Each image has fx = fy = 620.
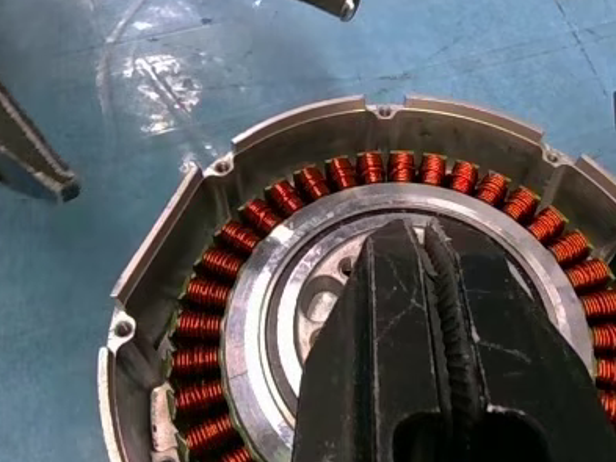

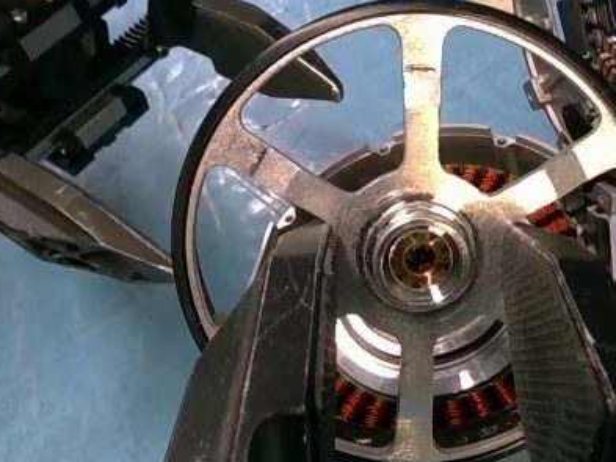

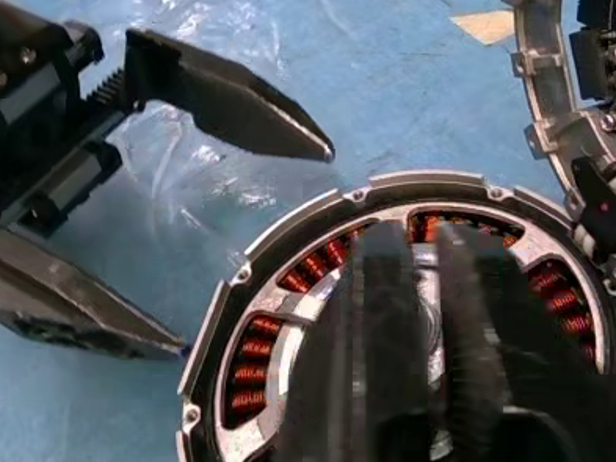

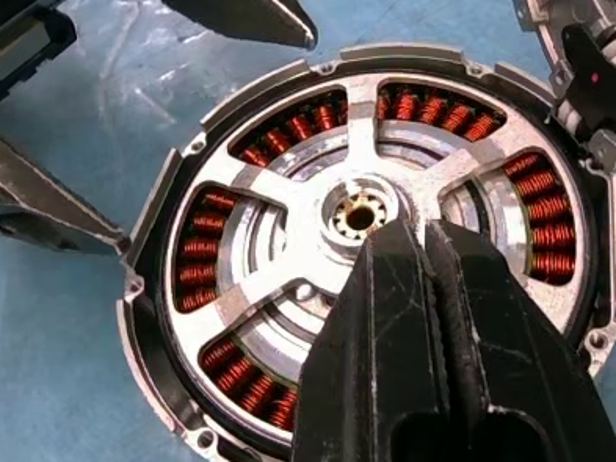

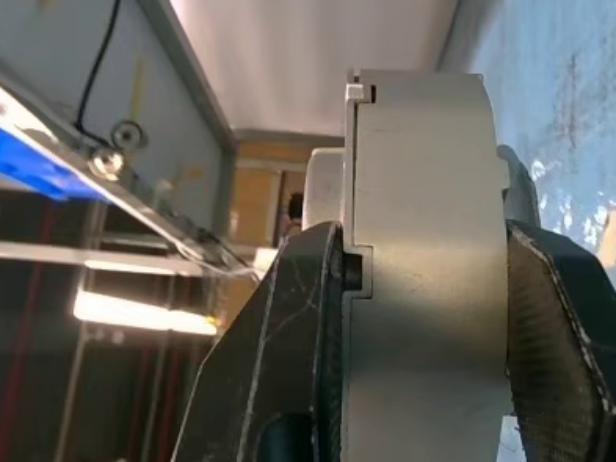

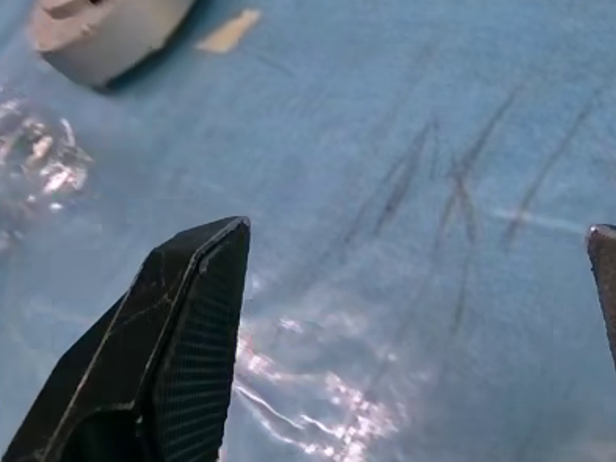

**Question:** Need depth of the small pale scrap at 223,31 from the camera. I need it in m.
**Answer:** 0.268 m

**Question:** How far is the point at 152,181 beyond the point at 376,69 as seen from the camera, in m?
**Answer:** 0.039 m

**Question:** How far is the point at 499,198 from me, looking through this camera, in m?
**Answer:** 0.156 m

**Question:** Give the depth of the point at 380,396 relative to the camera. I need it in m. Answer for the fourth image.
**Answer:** 0.062 m

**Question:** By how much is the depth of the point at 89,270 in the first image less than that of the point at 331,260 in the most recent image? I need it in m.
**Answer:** 0.034 m

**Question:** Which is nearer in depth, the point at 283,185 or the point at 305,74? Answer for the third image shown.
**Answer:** The point at 283,185

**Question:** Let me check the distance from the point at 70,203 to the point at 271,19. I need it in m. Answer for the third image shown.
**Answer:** 0.135 m

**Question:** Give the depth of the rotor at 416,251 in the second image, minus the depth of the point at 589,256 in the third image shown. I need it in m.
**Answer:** -0.025 m

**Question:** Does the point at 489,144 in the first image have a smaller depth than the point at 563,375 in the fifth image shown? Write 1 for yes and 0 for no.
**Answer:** 0

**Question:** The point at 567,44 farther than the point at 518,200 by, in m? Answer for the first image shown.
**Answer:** 0.063 m

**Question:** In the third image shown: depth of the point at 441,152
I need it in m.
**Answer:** 0.197 m

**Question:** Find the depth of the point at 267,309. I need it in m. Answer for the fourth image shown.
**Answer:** 0.117 m

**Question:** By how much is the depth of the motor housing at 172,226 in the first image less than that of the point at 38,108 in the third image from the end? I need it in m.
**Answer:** 0.097 m

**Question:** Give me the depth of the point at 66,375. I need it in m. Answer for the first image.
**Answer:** 0.130 m

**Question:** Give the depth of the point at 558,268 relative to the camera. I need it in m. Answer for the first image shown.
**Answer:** 0.106 m

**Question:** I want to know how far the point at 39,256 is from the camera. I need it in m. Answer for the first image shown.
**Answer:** 0.144 m

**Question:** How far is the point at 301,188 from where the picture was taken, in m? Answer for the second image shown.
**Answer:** 0.101 m

